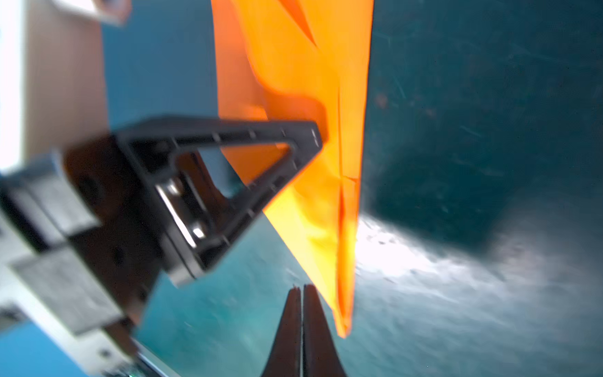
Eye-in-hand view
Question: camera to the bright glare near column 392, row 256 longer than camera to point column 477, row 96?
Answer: Yep

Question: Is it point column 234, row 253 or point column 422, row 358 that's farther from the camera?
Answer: Point column 234, row 253

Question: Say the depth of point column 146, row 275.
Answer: 3.3in

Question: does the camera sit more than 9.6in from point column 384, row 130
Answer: Nope

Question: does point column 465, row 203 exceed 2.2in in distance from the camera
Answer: Yep

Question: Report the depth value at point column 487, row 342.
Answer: 4.3in

